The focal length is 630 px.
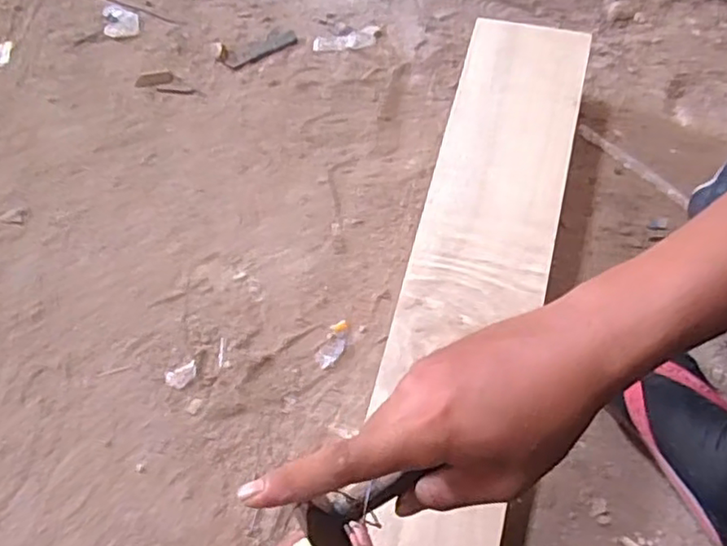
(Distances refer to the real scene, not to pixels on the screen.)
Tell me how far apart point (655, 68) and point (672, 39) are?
2.38 inches

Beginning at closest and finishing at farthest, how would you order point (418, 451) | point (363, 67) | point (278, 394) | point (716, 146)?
point (418, 451)
point (278, 394)
point (716, 146)
point (363, 67)

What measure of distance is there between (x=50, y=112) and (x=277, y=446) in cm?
55.5

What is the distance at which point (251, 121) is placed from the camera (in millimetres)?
823

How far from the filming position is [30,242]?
74.7 centimetres

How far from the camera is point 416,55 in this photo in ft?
2.829

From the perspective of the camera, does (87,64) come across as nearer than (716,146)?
No

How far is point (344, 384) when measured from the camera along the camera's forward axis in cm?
65.4

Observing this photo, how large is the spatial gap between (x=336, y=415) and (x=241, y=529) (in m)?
0.138

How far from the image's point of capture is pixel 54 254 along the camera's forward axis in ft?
2.418

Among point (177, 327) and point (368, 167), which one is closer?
point (177, 327)

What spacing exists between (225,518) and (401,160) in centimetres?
45.1

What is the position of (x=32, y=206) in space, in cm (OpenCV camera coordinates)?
(-40.4, -8.1, 77.2)

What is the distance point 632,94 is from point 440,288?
0.407m

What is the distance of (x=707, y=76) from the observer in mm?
821

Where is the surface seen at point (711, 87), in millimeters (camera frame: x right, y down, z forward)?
(447, -237, 811)

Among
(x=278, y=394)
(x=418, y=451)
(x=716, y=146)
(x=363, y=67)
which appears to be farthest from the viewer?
(x=363, y=67)

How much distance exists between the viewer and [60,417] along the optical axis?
2.122 feet

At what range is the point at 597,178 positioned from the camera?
0.758 m

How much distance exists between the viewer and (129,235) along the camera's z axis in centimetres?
74.7

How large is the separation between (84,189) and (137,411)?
0.305 m

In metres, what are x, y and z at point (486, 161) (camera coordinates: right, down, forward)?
(0.133, -0.120, 0.684)

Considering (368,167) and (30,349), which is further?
(368,167)
